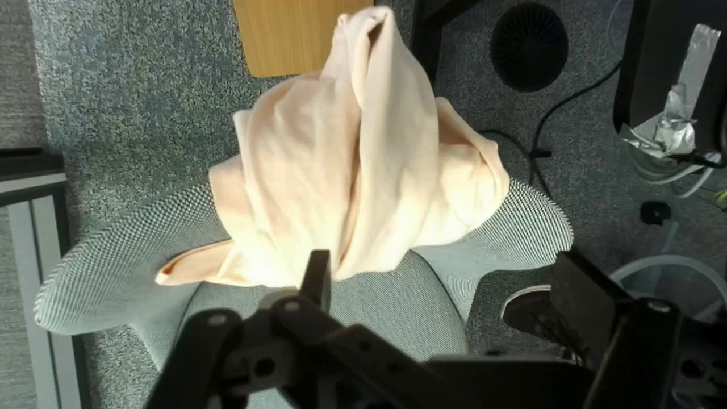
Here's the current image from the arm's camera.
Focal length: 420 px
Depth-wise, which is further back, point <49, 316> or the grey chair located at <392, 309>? The grey chair located at <392, 309>.
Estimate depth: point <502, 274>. 1.258 m.
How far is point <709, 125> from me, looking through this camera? 0.295 m.
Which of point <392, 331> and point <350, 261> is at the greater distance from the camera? Point <392, 331>.
